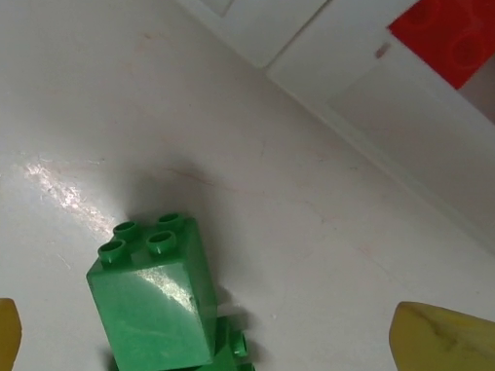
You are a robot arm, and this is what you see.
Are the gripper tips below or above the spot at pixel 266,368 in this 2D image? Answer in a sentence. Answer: The gripper tips appear above the spot at pixel 266,368 in the 2D image.
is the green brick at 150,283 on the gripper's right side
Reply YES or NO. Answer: NO
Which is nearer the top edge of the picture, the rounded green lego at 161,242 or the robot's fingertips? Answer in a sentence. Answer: The rounded green lego at 161,242 is nearer the top of the picture than the robot's fingertips.
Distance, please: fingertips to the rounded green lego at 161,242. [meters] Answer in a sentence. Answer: The rounded green lego at 161,242 lies roughly 0.030 m from the fingertips.
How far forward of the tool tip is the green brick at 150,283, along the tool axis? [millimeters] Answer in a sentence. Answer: Counting only the direction the gripper points, the green brick at 150,283 is ahead of the jaw tips by 20 mm.
